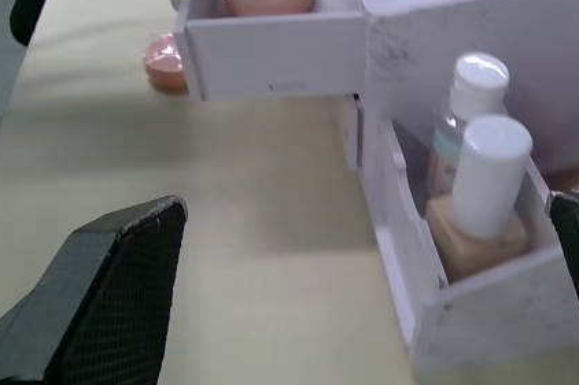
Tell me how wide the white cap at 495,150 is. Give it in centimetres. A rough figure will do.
About 2 cm.
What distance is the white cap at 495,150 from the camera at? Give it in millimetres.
About 188 mm.
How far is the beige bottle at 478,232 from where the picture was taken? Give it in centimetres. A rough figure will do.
About 21 cm.
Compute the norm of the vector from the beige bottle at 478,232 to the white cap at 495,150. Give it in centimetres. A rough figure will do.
About 4 cm.
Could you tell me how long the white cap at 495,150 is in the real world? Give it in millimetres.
About 48 mm.
